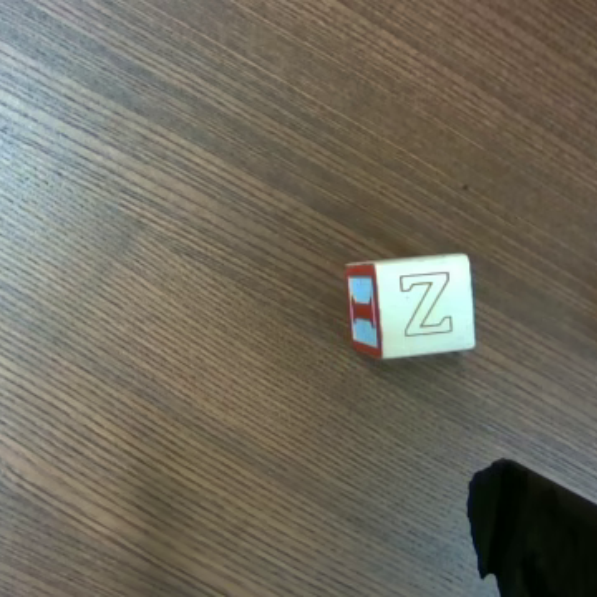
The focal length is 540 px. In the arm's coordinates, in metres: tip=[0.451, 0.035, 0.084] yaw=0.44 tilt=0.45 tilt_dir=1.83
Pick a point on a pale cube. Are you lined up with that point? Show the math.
Pale cube: pixel (410, 292)
Where the gripper would land: (200, 391)
Error right in the image ≈ 0.063 m
Error up in the image ≈ 0.035 m
Image right, in the arm's axes = (cos(yaw), sin(yaw)) = (cos(0.44), sin(0.44)) = (0.905, 0.426)
Image up, in the arm's axes = (-sin(yaw), cos(yaw)) = (-0.426, 0.905)
Move = error right × image right + error up × image up = 0.063 × (0.905, 0.426) + 0.035 × (-0.426, 0.905) = (0.042, 0.059) m
New position = tip + move = (0.451, 0.035) + (0.042, 0.059) = (0.493, 0.094) m
Length of the move = √(0.042² + 0.059²) = 0.072 m
Lined up (within 0.02 m)? 0.072 ≥ 0.02, so no
